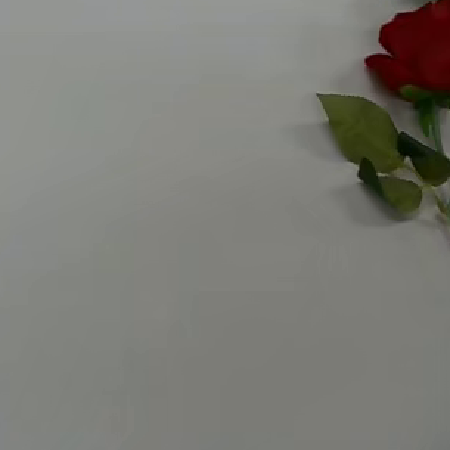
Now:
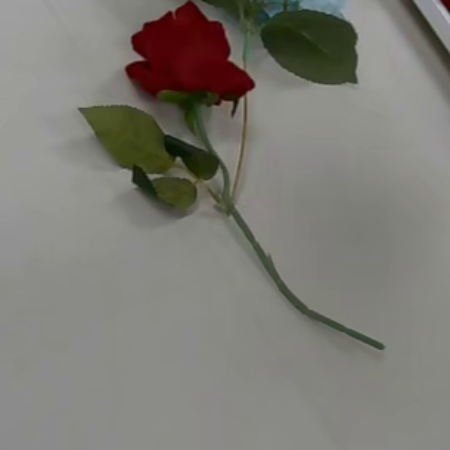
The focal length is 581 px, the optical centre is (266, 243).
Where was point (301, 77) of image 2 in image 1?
out of view
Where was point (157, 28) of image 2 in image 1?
[410, 20]
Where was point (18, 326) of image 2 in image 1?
[224, 297]
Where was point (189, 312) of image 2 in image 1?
[393, 321]
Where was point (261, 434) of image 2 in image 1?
out of view
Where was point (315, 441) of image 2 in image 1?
out of view
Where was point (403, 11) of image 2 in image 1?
out of view
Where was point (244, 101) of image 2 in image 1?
out of view
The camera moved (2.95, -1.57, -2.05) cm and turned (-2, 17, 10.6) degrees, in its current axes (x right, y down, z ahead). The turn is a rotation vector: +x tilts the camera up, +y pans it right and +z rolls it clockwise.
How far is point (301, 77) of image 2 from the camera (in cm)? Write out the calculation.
Match in image 1: out of view, so can't triangulate
Estimated depth ~ 55.1 cm
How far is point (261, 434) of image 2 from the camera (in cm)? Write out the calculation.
Match in image 1: out of view, so can't triangulate
Estimated depth ~ 38.3 cm
